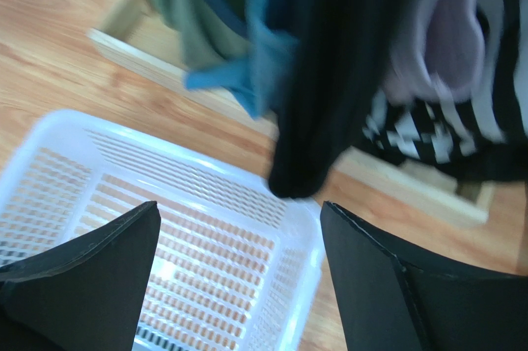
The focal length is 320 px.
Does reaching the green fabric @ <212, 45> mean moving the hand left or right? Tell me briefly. left
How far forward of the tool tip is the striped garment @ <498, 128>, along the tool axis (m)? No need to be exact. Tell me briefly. 0.06 m ahead.
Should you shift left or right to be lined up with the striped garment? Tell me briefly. Right, I think.
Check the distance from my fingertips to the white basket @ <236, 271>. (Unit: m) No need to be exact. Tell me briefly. Around 0.27 m, I'd say.
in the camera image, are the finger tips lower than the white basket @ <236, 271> No.
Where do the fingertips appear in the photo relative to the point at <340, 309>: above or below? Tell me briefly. In the photo, the fingertips are above the point at <340, 309>.
